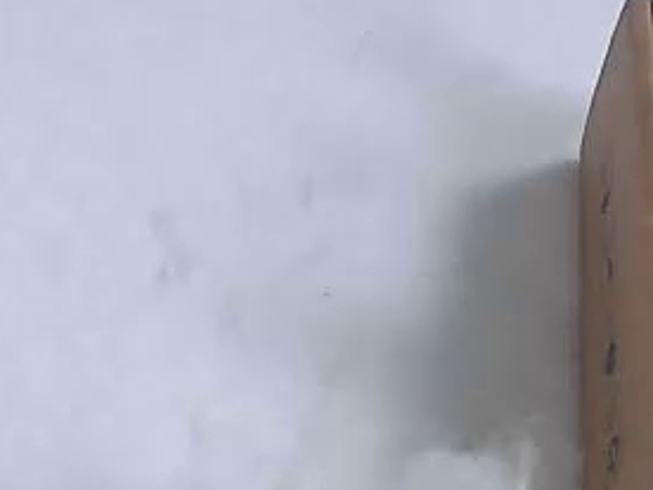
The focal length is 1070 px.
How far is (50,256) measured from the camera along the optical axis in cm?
22.9

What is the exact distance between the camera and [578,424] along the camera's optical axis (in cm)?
21.8

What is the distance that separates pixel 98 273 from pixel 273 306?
1.46 inches

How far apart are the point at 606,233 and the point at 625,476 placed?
0.061 metres

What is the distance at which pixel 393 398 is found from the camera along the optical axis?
215 mm

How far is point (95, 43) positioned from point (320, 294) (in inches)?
3.61

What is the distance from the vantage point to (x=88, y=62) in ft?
0.875

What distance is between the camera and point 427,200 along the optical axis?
0.250 m

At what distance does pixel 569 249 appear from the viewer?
247mm

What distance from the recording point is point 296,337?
0.222 meters

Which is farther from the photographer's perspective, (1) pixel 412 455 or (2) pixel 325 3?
(2) pixel 325 3

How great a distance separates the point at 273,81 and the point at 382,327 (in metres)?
0.077

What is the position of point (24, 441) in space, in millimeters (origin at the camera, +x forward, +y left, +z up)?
(204, 56, -37)

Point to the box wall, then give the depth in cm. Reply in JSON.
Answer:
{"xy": [613, 387], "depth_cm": 19.8}

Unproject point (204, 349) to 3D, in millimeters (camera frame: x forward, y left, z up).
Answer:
(219, 25, -21)

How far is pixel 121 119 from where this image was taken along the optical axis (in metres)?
0.256
